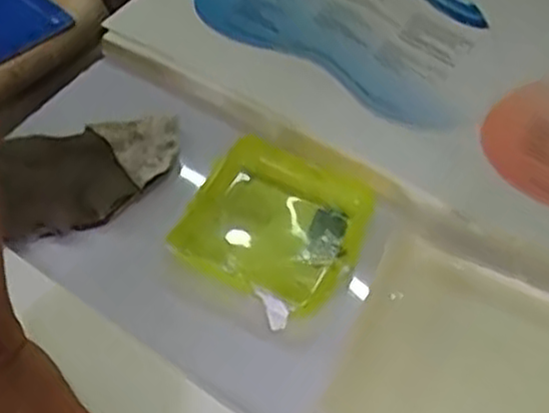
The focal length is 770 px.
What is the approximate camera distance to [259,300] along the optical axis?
55.4cm

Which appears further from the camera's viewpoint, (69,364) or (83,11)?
(83,11)

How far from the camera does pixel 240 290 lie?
1.879ft

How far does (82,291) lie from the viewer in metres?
0.568

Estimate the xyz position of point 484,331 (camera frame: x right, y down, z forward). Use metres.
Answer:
(0.157, 0.094, 0.572)

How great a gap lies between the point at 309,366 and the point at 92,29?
2.313ft

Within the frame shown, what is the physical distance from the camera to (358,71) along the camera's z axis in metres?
0.685

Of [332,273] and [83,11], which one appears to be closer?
[332,273]

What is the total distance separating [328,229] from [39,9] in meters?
0.651

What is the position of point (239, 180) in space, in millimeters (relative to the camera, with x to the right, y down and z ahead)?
(-28, -21, 621)

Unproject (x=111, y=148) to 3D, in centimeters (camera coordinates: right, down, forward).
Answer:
(-13.1, -4.6, 61.9)

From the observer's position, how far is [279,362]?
1.765ft

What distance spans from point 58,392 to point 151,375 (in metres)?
0.066

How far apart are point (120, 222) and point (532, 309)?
12.48 inches

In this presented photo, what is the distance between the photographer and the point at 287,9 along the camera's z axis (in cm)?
72.9

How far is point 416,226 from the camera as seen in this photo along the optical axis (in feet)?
2.016

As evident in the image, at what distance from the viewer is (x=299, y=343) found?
1.803ft

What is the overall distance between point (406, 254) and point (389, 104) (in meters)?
0.150

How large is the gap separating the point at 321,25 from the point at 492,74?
16.4cm

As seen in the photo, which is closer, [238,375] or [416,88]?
[238,375]

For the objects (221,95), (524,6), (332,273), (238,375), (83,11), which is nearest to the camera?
(238,375)

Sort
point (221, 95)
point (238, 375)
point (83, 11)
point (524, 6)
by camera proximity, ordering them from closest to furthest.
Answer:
point (238, 375) → point (221, 95) → point (524, 6) → point (83, 11)

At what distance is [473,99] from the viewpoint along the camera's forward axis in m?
0.687
